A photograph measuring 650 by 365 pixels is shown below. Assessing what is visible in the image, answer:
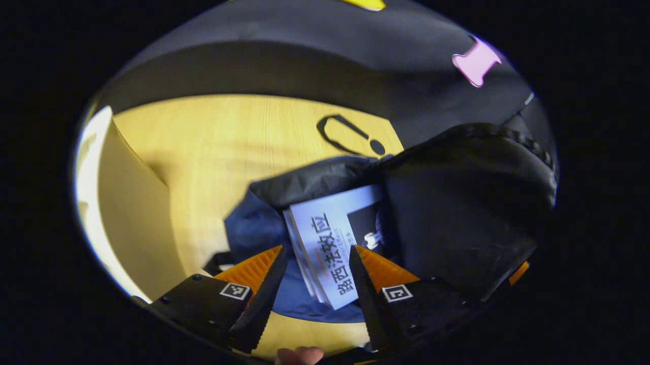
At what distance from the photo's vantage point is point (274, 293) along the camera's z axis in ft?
0.313

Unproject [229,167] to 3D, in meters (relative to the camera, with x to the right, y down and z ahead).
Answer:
(-0.163, -0.033, 0.244)

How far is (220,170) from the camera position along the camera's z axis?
0.234 meters

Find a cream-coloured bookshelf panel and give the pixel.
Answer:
(127, 203)

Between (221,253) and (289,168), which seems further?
(289,168)

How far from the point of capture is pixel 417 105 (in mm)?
404

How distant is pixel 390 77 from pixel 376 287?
0.444 metres

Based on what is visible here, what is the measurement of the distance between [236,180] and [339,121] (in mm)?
315

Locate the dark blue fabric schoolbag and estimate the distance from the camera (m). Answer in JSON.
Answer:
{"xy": [254, 228], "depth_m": 0.193}

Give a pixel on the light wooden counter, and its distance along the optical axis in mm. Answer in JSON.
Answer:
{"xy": [228, 137], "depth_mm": 258}

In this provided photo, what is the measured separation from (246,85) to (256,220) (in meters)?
0.332

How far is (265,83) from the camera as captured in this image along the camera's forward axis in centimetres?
28.1

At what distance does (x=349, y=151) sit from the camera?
38.2 cm

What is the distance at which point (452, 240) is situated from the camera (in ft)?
0.441

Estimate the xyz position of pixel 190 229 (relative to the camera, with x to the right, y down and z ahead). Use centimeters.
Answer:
(-21.0, 8.1, 17.8)

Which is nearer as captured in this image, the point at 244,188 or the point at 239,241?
the point at 239,241

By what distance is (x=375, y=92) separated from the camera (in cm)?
35.3

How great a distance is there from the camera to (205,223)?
19.5 cm

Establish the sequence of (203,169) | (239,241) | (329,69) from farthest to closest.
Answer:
(329,69), (203,169), (239,241)

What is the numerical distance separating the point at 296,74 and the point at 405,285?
41.1 cm
